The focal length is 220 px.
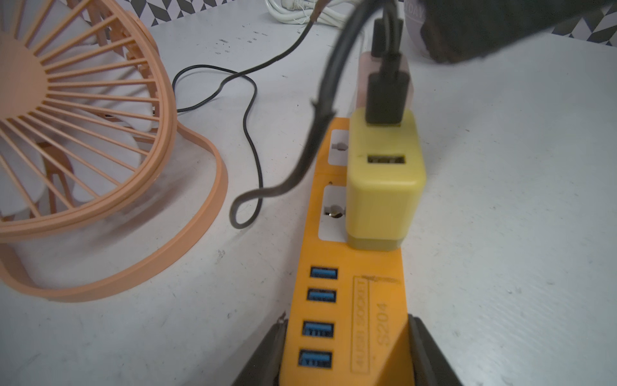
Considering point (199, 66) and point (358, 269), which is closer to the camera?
point (358, 269)

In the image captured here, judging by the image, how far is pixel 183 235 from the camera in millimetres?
131

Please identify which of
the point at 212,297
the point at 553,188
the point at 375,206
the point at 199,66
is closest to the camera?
the point at 375,206

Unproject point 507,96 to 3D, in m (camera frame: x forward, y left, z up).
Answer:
(0.230, -0.207, 0.101)

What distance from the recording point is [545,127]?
0.20 m

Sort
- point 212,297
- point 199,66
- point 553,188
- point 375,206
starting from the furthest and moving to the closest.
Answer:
point 199,66
point 553,188
point 212,297
point 375,206

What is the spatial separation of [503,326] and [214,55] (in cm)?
41.9

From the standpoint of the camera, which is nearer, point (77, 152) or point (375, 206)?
point (375, 206)

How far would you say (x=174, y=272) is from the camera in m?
0.13

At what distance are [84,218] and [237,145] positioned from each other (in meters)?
0.11

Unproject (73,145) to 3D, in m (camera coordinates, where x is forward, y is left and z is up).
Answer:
(0.136, 0.152, 0.030)

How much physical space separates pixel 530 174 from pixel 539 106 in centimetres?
10.5

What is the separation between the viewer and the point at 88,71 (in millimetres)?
129

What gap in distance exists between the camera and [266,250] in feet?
0.44

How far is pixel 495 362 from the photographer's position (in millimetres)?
103

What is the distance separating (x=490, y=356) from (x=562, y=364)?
33mm

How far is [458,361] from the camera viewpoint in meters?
0.10

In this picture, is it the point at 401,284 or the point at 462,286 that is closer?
the point at 401,284

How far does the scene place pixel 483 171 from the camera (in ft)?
0.56

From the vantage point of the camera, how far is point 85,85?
130mm

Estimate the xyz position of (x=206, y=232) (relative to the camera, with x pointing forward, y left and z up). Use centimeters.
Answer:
(14.3, 7.1, -2.2)

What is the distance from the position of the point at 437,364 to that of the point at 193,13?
655 mm

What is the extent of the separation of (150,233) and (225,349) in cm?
9.4
